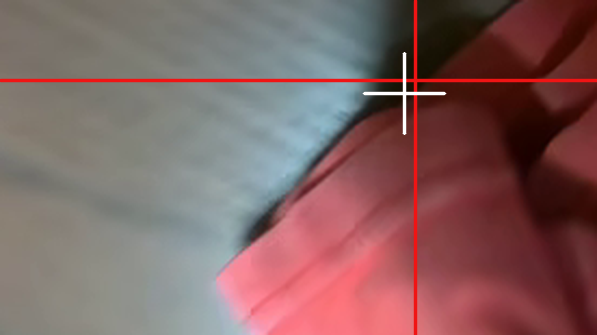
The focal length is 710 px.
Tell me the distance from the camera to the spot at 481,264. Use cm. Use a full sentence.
The distance between the lens and the spot at 481,264 is 11.7 centimetres.
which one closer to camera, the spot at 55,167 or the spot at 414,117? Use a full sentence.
Of the two, the spot at 55,167 and the spot at 414,117, the one nearest the camera is the spot at 414,117.
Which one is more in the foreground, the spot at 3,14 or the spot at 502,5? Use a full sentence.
In the depth comparison of the spot at 3,14 and the spot at 502,5, the closer one is the spot at 502,5.
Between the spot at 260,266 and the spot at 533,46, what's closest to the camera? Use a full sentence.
In this photo, of the spot at 260,266 and the spot at 533,46, the one closer to the camera is the spot at 533,46.
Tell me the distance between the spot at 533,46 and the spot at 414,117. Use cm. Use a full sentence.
The vector from the spot at 533,46 to the spot at 414,117 has a length of 2.7 centimetres.
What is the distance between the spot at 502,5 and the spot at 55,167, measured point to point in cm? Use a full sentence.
The direct distance between the spot at 502,5 and the spot at 55,167 works out to 11.1 centimetres.
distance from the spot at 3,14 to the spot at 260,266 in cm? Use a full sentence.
Between the spot at 3,14 and the spot at 260,266, the distance is 8.0 centimetres.
